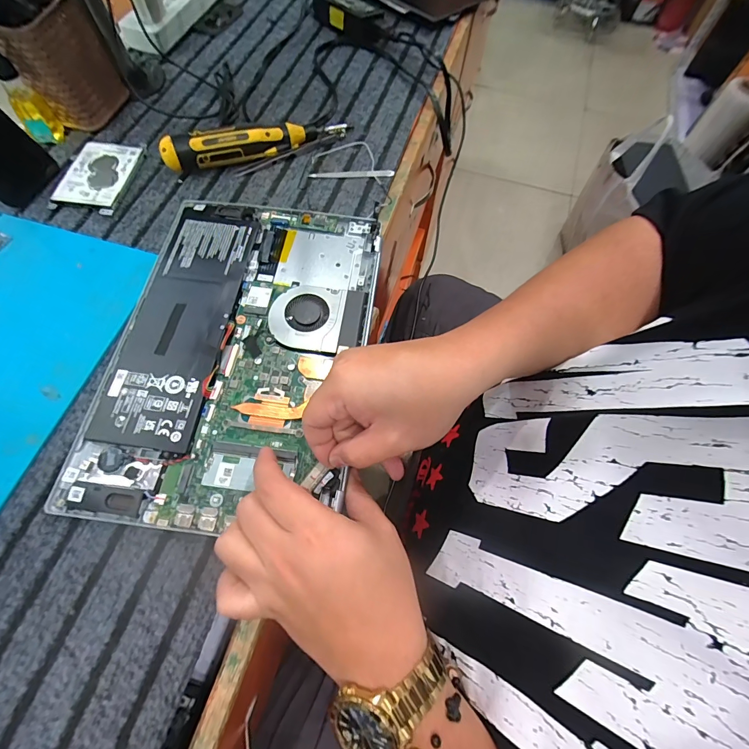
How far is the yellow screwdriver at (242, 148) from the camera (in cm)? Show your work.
Opposite edges: (160, 157), (346, 132)
Actual span parallel to the image plane ≈ 21.6 cm
Span in pixels = √((346 − 160)² + (157 − 132)²) = 188 px
Focal length ≈ 380 px
Depth = focal length × actual span ÷ span in pixels = 380 × 21.6 ÷ 188 = 43.7 cm
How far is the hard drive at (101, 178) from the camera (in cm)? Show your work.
Opposite edges: (48, 207), (143, 149)
Actual span parallel to the image plane ≈ 12.6 cm
Span in pixels = √((143 − 48)² + (207 − 149)²) = 111 px
Depth = focal length × actual span ÷ span in pixels = 380 × 12.6 ÷ 111 = 43.1 cm
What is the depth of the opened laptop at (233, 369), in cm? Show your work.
Opposite edges: (239, 204), (194, 534)
Actual span parallel to the image plane ≈ 30.3 cm
Span in pixels = √((239 − 194)² + (534 − 204)²) = 333 px
Depth = focal length × actual span ÷ span in pixels = 380 × 30.3 ÷ 333 = 34.6 cm
